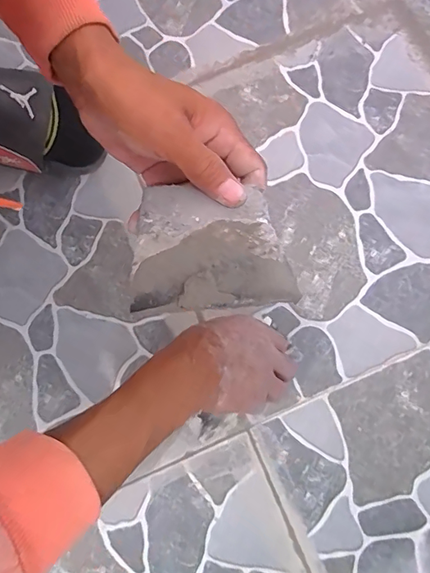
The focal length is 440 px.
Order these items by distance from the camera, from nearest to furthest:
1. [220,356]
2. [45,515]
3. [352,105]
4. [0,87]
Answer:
[45,515], [220,356], [0,87], [352,105]

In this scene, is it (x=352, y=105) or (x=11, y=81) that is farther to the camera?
(x=352, y=105)

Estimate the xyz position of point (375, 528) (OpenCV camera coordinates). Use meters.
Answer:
(0.157, 0.237, 0.457)

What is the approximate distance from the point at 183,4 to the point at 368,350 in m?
0.479

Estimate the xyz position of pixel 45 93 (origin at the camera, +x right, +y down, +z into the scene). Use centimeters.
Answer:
(-19.1, -21.8, 47.5)

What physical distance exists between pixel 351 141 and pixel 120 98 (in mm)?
346

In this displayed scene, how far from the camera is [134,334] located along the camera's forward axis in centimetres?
49.2

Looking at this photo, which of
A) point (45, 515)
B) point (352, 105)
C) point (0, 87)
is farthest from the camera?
point (352, 105)

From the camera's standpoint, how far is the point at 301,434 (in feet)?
1.549

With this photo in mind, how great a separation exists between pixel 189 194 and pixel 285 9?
39.9 centimetres

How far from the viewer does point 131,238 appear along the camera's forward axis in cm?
50.3

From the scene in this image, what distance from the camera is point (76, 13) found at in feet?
0.848

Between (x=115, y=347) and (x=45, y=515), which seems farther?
(x=115, y=347)

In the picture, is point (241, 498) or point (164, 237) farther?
point (241, 498)

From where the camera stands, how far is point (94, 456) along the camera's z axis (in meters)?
0.282

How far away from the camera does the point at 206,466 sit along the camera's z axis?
1.542 feet

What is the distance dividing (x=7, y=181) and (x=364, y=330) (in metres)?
0.448

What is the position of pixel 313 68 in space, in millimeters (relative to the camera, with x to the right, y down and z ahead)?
(121, -270, 523)

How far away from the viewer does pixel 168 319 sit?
491 millimetres

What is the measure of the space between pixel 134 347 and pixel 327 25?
459 mm

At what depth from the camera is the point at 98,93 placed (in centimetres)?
25.8

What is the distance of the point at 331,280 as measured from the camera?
0.492 metres

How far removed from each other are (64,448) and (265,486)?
258 millimetres
